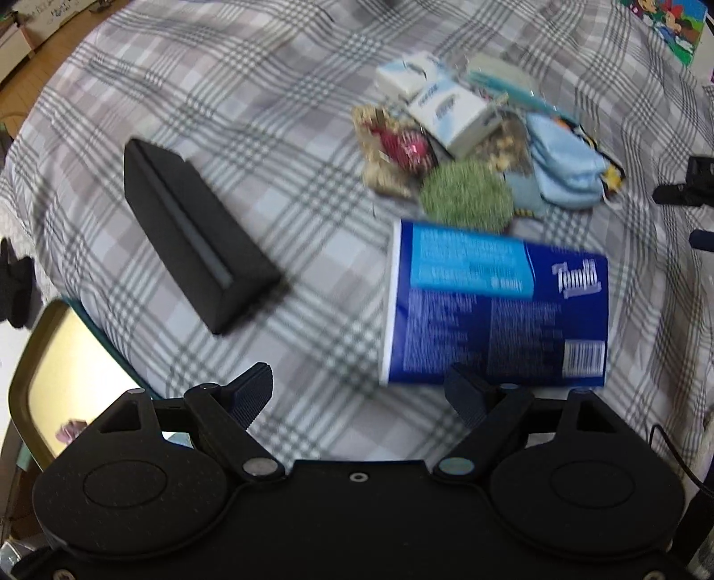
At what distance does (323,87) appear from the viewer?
0.294 m

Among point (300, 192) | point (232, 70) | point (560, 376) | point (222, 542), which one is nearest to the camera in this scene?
point (222, 542)

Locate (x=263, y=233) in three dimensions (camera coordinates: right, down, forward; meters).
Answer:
(-0.075, -0.045, 0.248)

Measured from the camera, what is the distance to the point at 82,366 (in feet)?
0.899

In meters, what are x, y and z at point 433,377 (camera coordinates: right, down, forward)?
(0.040, 0.047, 0.173)

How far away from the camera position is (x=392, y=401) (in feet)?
0.738

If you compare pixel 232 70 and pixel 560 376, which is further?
pixel 232 70

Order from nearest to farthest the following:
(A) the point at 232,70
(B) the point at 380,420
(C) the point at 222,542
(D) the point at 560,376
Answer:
(C) the point at 222,542, (D) the point at 560,376, (B) the point at 380,420, (A) the point at 232,70

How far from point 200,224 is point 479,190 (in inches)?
7.06

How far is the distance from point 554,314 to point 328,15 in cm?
39.9

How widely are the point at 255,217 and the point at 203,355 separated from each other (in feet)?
0.375

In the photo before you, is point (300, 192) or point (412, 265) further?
point (300, 192)

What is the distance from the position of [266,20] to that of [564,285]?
41.8 centimetres

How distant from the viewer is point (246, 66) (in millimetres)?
284

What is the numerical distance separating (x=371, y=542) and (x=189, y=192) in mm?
238

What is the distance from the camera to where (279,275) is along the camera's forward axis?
0.764 feet

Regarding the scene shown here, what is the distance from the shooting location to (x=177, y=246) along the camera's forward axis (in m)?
0.195

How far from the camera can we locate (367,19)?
320 mm

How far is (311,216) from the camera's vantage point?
251 millimetres

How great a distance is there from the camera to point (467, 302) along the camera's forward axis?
177mm

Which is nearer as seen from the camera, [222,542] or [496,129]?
[222,542]

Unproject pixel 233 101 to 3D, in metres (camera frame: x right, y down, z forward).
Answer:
(-0.131, -0.196, 0.286)

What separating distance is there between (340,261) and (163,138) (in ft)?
0.765
